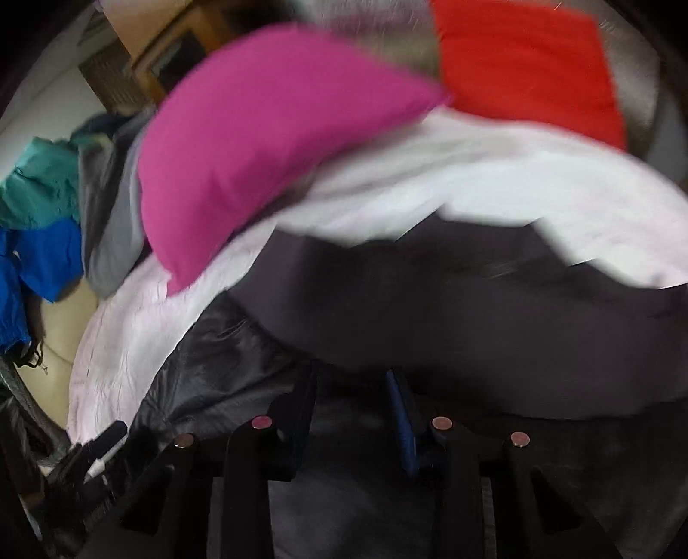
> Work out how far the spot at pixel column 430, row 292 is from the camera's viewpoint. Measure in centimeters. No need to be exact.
18 centimeters
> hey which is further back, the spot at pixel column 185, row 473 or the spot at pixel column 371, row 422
The spot at pixel column 371, row 422
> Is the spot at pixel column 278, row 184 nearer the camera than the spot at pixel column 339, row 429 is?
Nope
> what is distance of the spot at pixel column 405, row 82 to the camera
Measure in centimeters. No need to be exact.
20 centimeters
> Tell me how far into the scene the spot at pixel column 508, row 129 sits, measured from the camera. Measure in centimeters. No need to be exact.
29 centimeters
